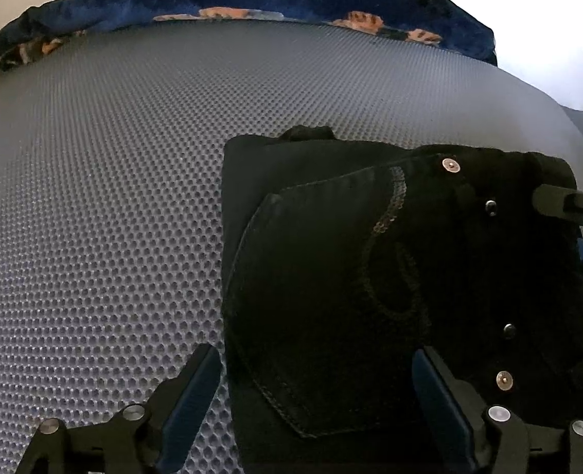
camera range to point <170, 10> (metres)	0.314
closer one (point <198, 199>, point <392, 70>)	point <198, 199>
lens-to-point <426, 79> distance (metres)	0.326
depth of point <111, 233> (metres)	0.165
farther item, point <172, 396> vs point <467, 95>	point <467, 95>
